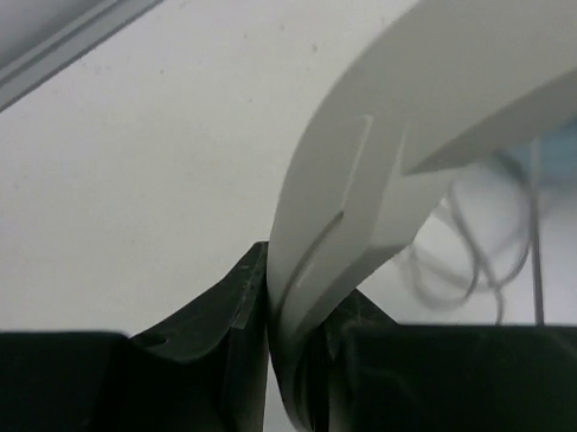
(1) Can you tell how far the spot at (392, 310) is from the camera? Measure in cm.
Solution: 49.4 centimetres.
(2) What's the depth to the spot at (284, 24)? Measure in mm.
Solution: 543 millimetres.
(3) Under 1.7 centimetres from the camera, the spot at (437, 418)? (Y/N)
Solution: N.
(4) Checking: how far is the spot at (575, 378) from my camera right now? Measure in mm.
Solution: 31 millimetres.
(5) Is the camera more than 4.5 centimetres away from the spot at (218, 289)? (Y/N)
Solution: Y.
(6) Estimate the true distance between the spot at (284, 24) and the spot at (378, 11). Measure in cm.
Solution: 11.3 centimetres.
